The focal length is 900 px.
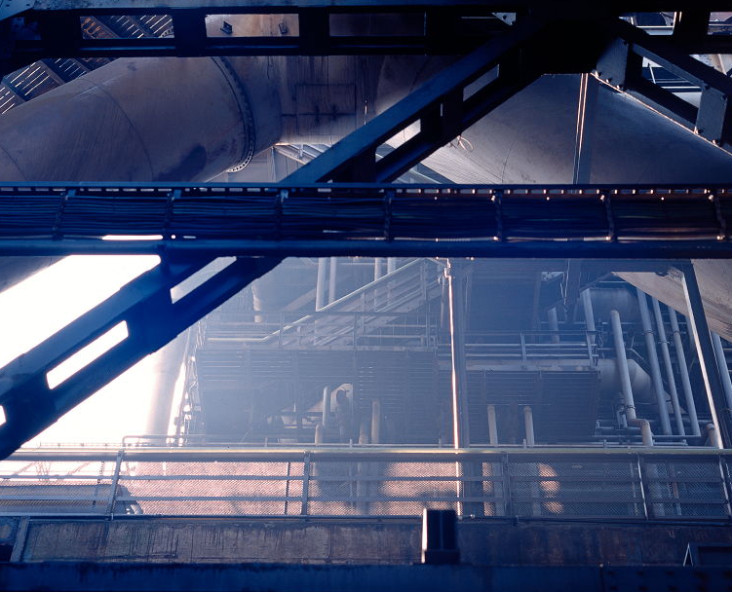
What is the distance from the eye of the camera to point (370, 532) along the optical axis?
30.0ft

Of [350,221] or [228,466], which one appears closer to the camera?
[350,221]

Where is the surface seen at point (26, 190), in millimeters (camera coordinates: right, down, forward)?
(-1672, -522, 4405)

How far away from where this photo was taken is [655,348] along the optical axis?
80.6 feet

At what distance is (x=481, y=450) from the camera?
1079 cm

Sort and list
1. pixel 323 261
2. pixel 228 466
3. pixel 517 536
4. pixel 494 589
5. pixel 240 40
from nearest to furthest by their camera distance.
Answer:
pixel 494 589 < pixel 240 40 < pixel 517 536 < pixel 228 466 < pixel 323 261

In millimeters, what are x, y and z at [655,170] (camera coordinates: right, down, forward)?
(2296, -994, 7272)

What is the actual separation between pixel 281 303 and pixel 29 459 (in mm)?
18379

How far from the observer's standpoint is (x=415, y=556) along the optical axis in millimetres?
8900

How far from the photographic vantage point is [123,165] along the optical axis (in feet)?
22.7

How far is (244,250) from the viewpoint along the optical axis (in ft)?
14.0

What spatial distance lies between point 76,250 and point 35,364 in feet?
2.22

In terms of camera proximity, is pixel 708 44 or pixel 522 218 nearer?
pixel 522 218

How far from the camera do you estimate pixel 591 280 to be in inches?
613

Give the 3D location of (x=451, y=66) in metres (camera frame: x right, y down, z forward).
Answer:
(0.47, -1.25, 4.98)

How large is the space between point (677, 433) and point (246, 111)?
61.0 ft

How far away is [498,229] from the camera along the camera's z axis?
437cm

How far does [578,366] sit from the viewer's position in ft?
73.9

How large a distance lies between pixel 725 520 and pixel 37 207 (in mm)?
7624

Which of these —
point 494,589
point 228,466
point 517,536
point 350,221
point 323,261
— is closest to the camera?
point 494,589

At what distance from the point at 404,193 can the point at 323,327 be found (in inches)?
780

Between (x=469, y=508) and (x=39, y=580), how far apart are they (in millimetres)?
10455

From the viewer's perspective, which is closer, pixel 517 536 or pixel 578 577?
pixel 578 577
